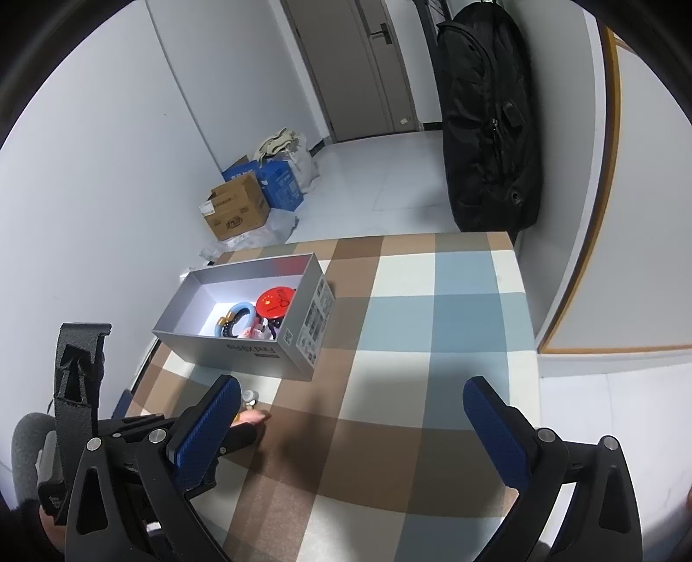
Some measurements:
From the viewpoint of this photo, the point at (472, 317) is 21.4 cm away.
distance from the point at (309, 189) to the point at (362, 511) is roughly 166.2 cm
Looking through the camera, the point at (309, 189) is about 154.7 cm away.
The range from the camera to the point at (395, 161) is 158.0 cm.
